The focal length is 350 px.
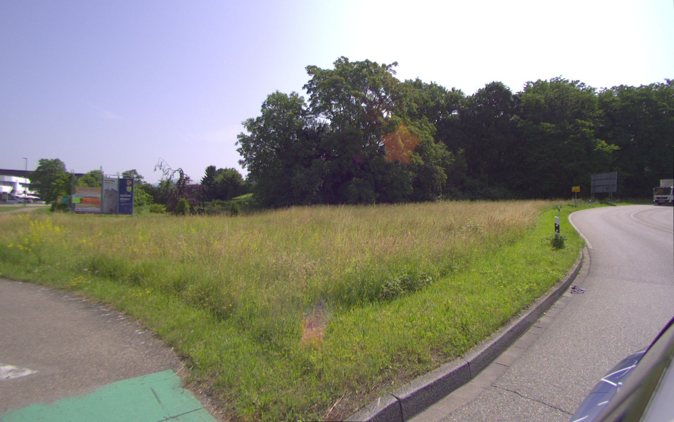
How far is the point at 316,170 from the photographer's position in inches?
1648

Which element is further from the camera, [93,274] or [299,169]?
[299,169]

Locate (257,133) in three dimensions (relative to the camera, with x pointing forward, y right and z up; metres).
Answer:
(48.17, -10.38, 9.71)

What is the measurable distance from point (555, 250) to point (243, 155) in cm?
4128

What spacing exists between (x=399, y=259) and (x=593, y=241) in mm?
12166

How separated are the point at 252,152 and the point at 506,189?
1688 inches

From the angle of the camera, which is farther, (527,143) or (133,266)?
(527,143)

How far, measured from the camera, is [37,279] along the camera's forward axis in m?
6.60

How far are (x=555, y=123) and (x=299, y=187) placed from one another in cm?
4584

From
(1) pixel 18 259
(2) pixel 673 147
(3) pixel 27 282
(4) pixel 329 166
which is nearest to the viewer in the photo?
(3) pixel 27 282

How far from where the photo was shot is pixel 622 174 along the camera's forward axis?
2247 inches

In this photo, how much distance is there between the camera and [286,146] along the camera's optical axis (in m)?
45.7

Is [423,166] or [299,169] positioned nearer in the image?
[299,169]

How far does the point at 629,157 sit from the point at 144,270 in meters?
80.4

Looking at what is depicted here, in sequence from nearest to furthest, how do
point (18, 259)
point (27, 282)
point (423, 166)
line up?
point (27, 282) < point (18, 259) < point (423, 166)

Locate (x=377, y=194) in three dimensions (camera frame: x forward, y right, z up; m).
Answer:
(42.79, 5.55, 1.40)

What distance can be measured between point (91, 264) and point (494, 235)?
10.5 metres

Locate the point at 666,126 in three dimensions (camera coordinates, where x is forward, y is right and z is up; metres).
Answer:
(59.34, 56.89, 13.10)

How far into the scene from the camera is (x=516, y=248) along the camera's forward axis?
10.4 metres

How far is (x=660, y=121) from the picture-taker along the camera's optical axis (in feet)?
195

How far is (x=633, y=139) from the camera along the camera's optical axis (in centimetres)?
6094

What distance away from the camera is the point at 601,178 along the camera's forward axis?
5247 cm

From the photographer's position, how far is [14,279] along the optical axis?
676cm
